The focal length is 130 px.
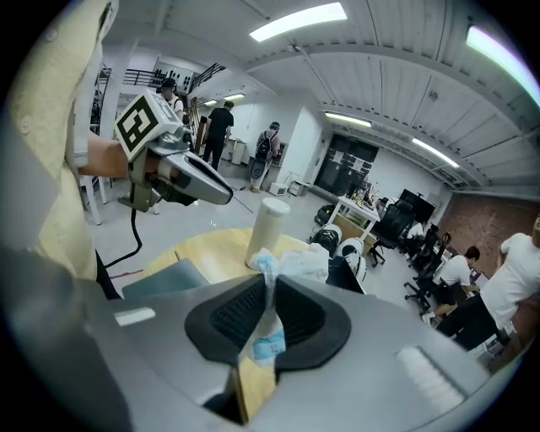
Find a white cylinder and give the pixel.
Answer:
(268, 228)

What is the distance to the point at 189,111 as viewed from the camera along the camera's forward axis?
4537mm

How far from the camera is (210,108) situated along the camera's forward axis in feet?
15.82

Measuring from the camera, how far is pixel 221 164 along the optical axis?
3659 millimetres

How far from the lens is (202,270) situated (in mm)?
242

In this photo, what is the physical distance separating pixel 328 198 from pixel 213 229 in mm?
4571

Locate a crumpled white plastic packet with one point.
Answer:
(291, 261)

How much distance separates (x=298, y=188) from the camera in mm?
3661

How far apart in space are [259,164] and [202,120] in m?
3.23

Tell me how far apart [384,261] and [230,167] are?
14.513ft

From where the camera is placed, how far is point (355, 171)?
4.20 m

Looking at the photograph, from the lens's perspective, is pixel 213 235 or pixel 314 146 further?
pixel 314 146

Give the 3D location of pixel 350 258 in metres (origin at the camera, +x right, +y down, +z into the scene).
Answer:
(0.812, 0.473, 1.157)

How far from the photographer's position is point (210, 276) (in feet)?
0.78

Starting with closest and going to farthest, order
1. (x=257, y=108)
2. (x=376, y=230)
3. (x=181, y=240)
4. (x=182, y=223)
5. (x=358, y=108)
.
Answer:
1. (x=181, y=240)
2. (x=182, y=223)
3. (x=376, y=230)
4. (x=358, y=108)
5. (x=257, y=108)

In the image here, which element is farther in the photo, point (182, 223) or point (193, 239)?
point (182, 223)

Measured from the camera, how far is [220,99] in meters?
4.42

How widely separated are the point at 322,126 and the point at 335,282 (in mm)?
4740

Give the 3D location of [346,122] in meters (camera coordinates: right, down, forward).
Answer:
(2.421, -2.955, 3.290)
